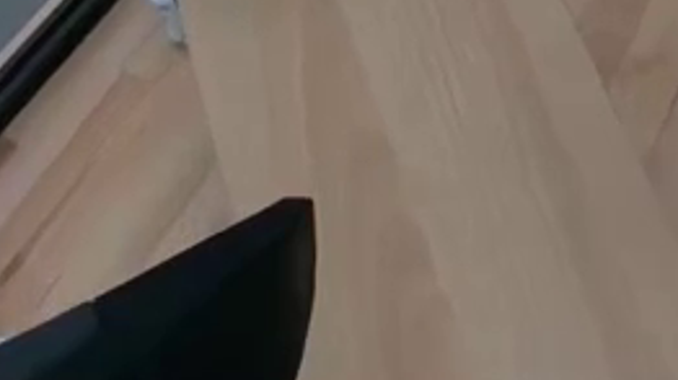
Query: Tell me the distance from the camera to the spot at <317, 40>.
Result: 0.439 metres
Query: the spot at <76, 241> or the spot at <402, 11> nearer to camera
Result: The spot at <402, 11>
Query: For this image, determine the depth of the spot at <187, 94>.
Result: 0.601 metres
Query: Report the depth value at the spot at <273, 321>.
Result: 0.095 metres
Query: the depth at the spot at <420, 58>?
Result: 0.432 metres
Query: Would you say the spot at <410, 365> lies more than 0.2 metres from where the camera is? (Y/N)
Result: Y
